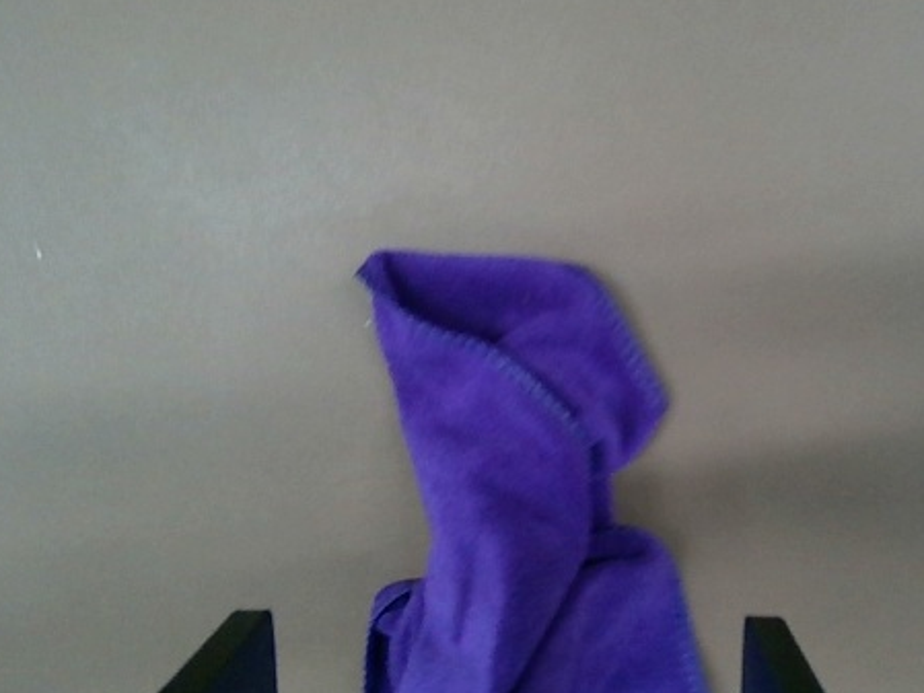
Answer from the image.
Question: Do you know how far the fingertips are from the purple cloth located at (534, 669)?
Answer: Something like 74 mm.

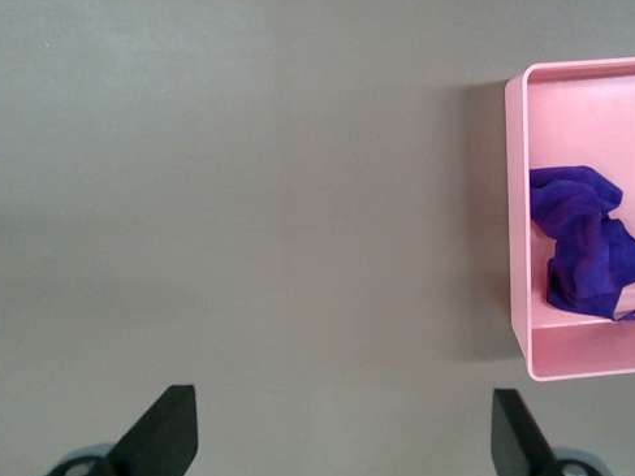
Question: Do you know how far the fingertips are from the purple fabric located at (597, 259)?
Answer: Something like 435 mm.

